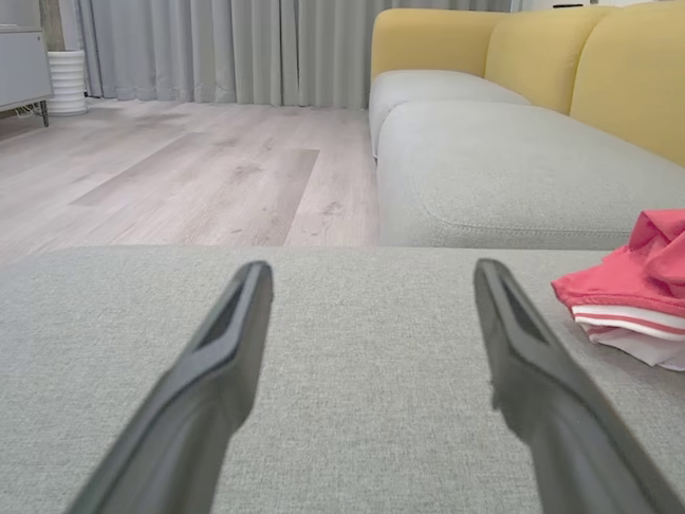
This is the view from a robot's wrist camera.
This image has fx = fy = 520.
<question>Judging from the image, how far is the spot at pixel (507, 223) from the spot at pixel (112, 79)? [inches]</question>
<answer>143.2 inches</answer>
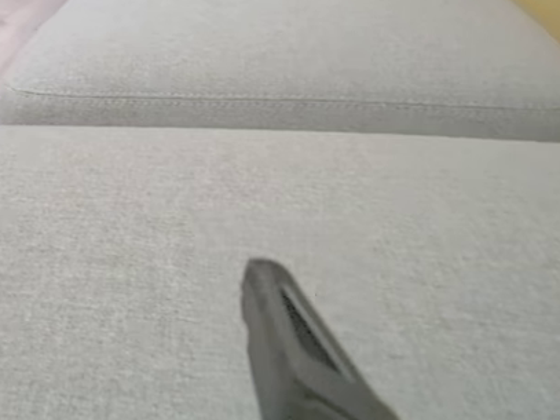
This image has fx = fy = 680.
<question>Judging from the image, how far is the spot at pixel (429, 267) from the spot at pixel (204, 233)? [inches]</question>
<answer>3.6 inches</answer>
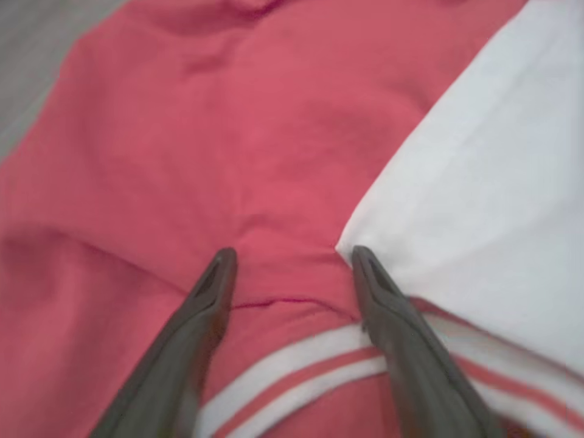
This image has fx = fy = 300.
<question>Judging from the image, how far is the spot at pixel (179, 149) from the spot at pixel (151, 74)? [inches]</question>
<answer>1.8 inches</answer>
